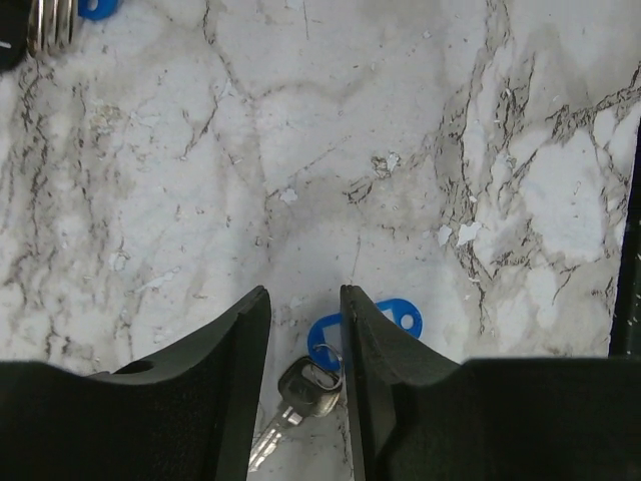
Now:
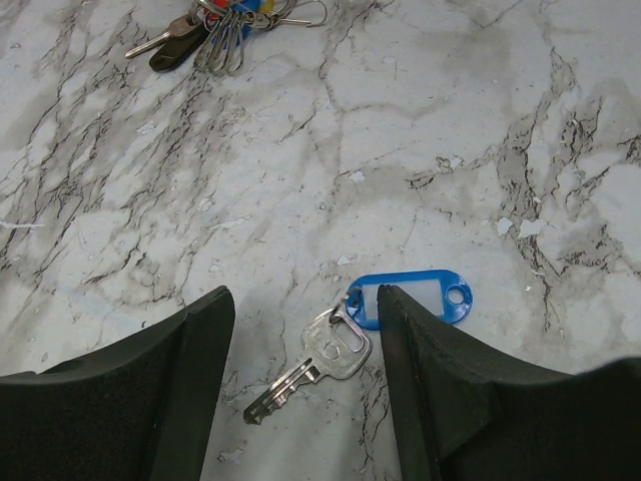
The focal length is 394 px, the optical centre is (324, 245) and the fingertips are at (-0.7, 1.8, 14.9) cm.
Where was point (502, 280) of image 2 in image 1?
[445, 293]
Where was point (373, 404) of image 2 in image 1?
[347, 430]
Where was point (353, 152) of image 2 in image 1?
[277, 162]
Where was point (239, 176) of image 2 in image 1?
[147, 215]
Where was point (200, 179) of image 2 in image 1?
[97, 227]
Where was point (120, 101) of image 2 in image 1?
out of view
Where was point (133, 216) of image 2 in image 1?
[28, 293]
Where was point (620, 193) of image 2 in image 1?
[544, 181]
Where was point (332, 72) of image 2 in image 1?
[222, 30]
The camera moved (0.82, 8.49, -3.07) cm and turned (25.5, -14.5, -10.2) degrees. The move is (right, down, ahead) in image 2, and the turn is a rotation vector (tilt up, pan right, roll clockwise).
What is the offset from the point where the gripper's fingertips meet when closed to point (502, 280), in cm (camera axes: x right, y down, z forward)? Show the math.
Same point in image 1: (445, 293)
Lens distortion: small
Corrected for the turn = (445, 293) rotated by (-25.5, 14.5, 10.2) degrees = (574, 560)
Parallax in y = 560 − 280 = 280 px
Pixels from centre = 560 − 245 = 315 px
Depth = (focal length × move down − pixels from centre × move ahead) / parallax = (394 × 8.49 − 315 × (-3.07)) / 280 = (3345.06 − (-967.05)) / 280 = 4312.11 / 280 = 15.4 cm
Right of the camera = (x − centre x) × depth / focal length = (502 − 324) × 15.4 / 394 = 7.0 cm
Down from the camera = (y − centre y) × depth / focal length = (280 − 245) × 15.4 / 394 = 1.4 cm
Offset = (right, down, depth) − fingertips = (7.0, 1.4, 15.4) − (-0.7, 1.8, 14.9) = (7.7, -0.4, 0.5) cm
Between the fingers? no
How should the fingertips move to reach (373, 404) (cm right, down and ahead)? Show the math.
Same point in image 1: (347, 430)
Lens distortion: small
Corrected for the turn = (347, 430) rotated by (-25.5, 14.5, 10.2) degrees = (414, 758)
Parallax in y = 758 − 404 = 354 px
Pixels from centre = 758 − 245 = 513 px
Depth = (focal length × move down − pixels from centre × move ahead) / parallax = (394 × 8.49 − 513 × (-3.07)) / 354 = (3345.06 − (-1574.91)) / 354 = 4919.97 / 354 = 13.9 cm
Right of the camera = (x − centre x) × depth / focal length = (373 − 324) × 13.9 / 394 = 1.7 cm
Down from the camera = (y − centre y) × depth / focal length = (404 − 245) × 13.9 / 394 = 5.6 cm
Offset = (right, down, depth) − fingertips = (1.7, 5.6, 13.9) − (-0.7, 1.8, 14.9) = (2.4, 3.8, -1.0) cm
Between the fingers? maybe
